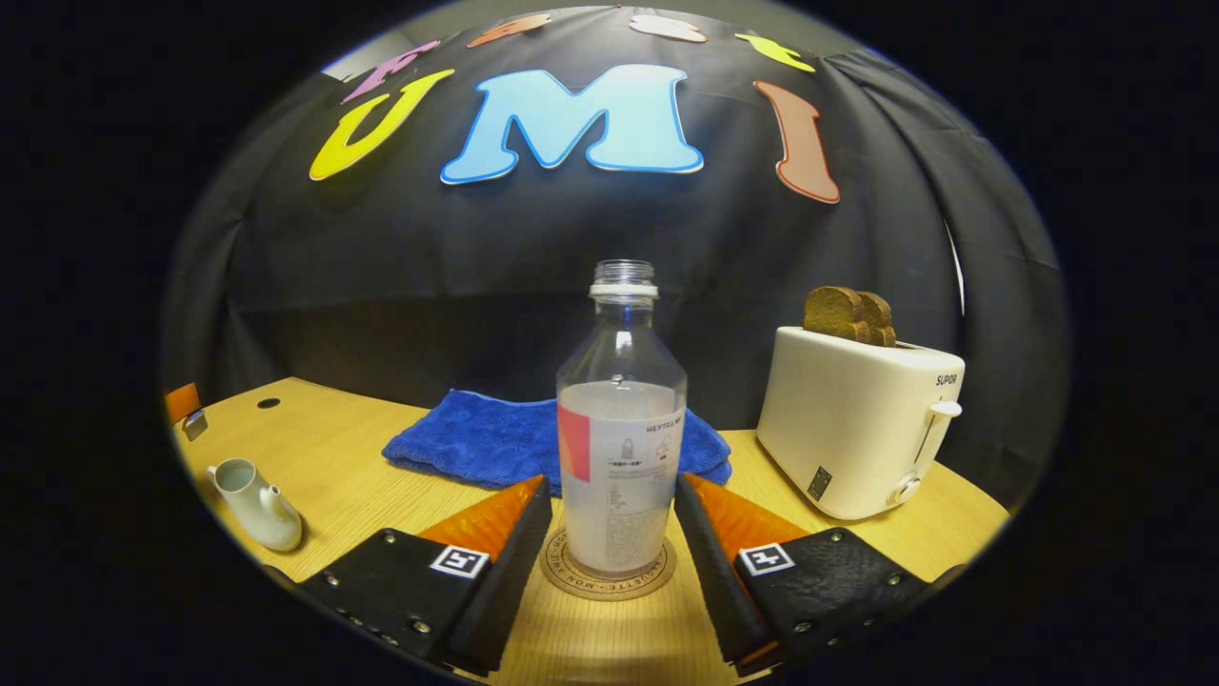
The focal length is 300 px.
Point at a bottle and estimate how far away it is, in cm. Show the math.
Pixel: (620, 374)
Endpoints: (558, 419), (684, 419)
Size in pixels = 684 - 558 = 126 px
Physical size ≈ 4.9 cm
Depth = focal length · physical size / size in pixels = 300 · 4.9 / 126 = 11.7 cm
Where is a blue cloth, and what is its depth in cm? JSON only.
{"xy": [480, 441], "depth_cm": 27.9}
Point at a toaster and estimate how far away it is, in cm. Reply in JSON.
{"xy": [861, 408], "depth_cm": 15.9}
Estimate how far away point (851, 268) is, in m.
0.360
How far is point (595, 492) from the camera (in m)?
0.110
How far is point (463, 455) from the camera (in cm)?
25.0
